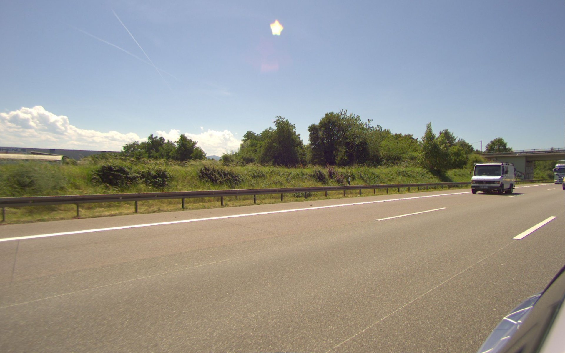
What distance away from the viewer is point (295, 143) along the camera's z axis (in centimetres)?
6878

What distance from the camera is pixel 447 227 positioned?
8.19m

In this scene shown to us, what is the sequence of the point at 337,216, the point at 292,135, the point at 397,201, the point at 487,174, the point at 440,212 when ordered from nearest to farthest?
the point at 337,216, the point at 440,212, the point at 397,201, the point at 487,174, the point at 292,135

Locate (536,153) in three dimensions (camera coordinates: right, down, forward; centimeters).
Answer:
(6308, -466, 7142)

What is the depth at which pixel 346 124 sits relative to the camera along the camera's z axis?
188 ft

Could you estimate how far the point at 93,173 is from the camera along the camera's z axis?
559 inches

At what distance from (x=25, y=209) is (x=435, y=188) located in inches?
1230

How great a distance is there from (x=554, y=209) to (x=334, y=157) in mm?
53147

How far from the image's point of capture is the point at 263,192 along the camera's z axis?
1583cm

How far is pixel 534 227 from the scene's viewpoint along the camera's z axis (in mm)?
8140

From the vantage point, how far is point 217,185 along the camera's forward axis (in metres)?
17.4

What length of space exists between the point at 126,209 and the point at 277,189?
7.64 m

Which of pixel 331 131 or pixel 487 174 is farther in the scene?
pixel 331 131

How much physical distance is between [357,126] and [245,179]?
4043 centimetres

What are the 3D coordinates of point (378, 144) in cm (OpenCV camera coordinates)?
(1827, -497, 5346)

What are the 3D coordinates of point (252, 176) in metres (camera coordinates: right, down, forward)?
(-1.79, 0.23, 20.30)

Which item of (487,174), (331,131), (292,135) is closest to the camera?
(487,174)

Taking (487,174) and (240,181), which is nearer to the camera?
(240,181)

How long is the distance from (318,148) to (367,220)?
5222 cm

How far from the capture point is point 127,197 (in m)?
11.5

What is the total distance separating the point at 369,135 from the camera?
5439cm

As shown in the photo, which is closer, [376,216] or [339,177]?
[376,216]

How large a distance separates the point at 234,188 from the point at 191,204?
3.90 meters
